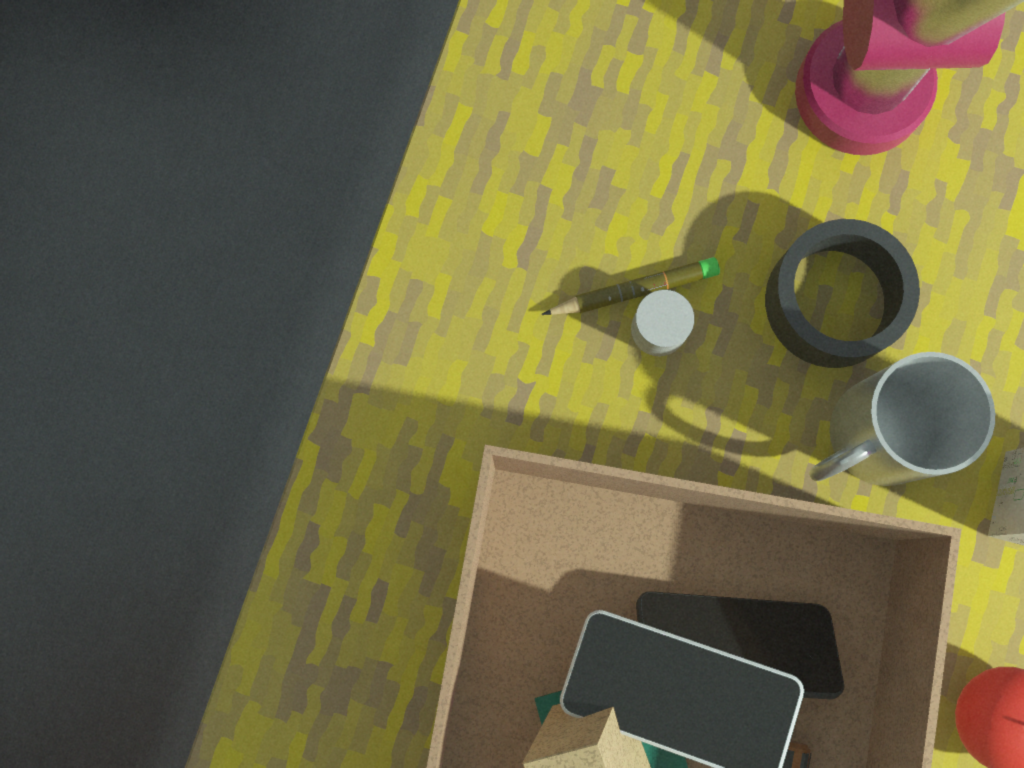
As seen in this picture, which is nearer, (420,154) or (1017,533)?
(1017,533)

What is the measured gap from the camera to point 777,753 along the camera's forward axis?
2.667ft

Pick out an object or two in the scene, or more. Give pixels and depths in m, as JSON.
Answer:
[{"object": "cylinder", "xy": [662, 323], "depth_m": 0.899}]

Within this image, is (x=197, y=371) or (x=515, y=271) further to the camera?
(x=197, y=371)

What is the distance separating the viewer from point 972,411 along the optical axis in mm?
850

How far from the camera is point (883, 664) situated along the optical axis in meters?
0.893

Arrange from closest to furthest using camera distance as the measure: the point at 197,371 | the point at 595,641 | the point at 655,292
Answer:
the point at 595,641 → the point at 655,292 → the point at 197,371

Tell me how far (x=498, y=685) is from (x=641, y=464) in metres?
0.186

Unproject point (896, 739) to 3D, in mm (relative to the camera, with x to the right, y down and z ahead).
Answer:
(249, 231, 837)

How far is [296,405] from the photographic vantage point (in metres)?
1.703

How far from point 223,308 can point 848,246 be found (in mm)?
1011

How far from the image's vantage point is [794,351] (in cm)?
92.9

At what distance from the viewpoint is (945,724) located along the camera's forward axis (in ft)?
2.950

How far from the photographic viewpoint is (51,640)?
1660 millimetres

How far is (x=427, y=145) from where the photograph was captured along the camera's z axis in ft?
3.150

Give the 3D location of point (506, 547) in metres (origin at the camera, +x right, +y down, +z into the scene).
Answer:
(-0.004, 0.116, 0.914)

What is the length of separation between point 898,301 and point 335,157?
1.021 m

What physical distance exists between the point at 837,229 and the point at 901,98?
10.3 centimetres
